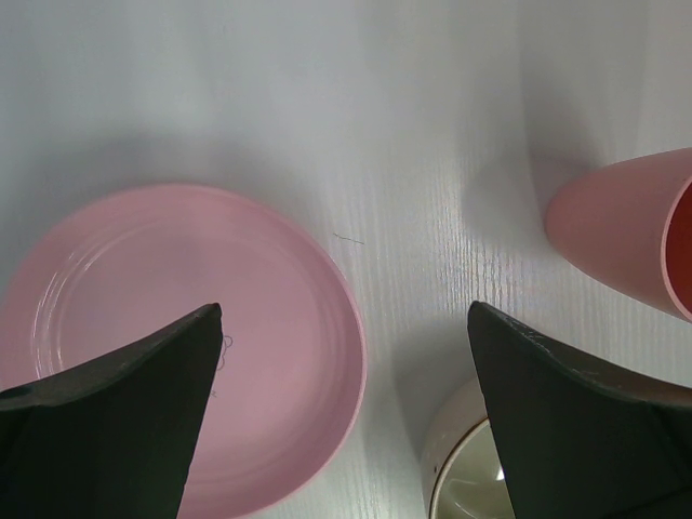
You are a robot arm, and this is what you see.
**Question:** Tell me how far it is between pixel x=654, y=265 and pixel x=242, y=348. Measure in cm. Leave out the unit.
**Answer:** 21.4

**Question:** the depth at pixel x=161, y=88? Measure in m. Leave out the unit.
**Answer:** 0.233

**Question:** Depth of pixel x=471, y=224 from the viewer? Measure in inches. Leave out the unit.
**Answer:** 10.3

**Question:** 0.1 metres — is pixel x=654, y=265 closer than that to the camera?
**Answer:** No

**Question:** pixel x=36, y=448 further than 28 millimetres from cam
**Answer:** Yes

